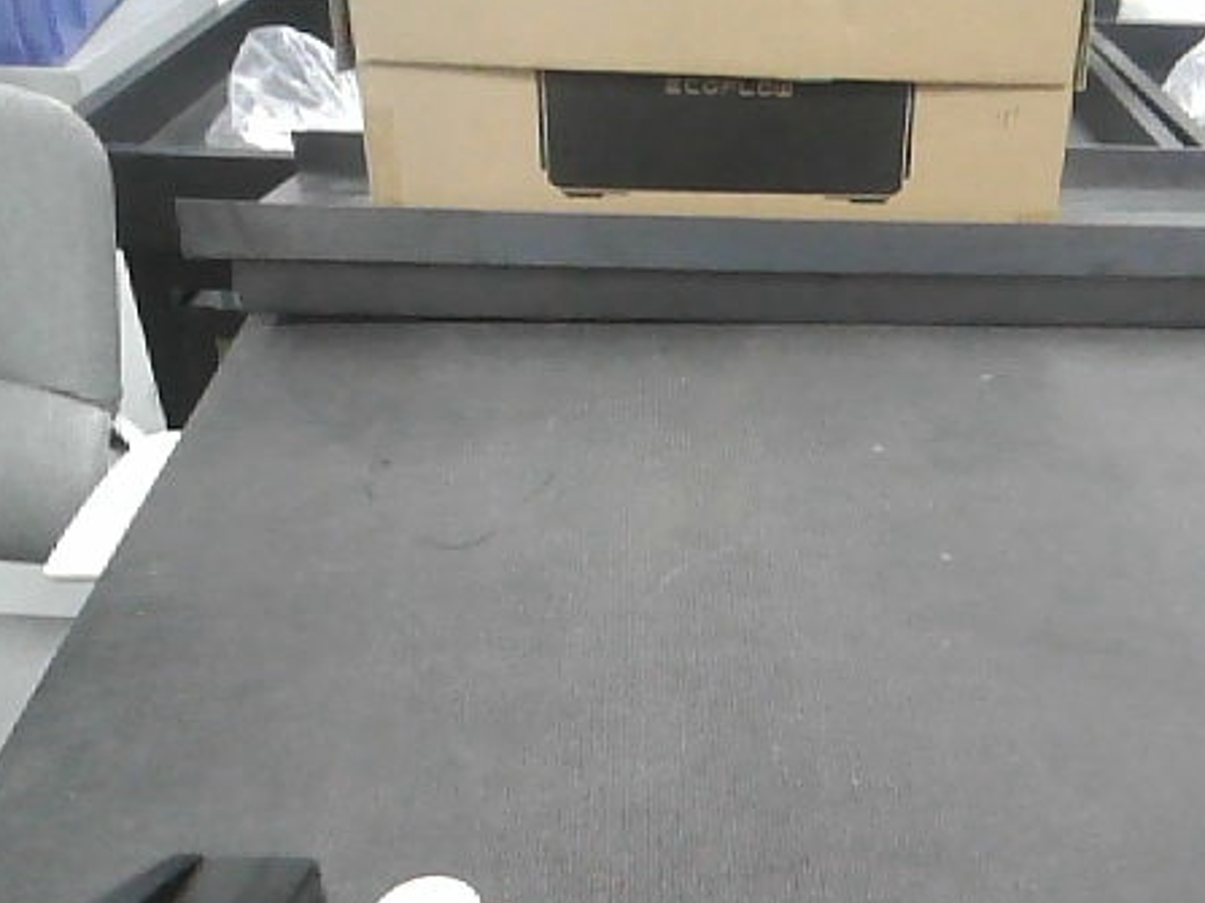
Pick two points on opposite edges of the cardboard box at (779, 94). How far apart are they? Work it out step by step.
True size ≈ 46.2 cm
Edges: (365, 94), (1071, 94)
Size in pixels = 1071 - 365 = 706 px
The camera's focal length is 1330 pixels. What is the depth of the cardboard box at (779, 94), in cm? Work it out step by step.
Depth = focal length * true size / size in pixels = 1330 * 46.2 / 706 = 87.0 cm
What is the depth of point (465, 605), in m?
0.664
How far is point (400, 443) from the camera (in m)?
0.791
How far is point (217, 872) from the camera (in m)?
0.111
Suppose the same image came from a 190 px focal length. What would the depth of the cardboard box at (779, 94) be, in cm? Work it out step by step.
Depth = focal length * true size / size in pixels = 190 * 46.2 / 706 = 12.4 cm
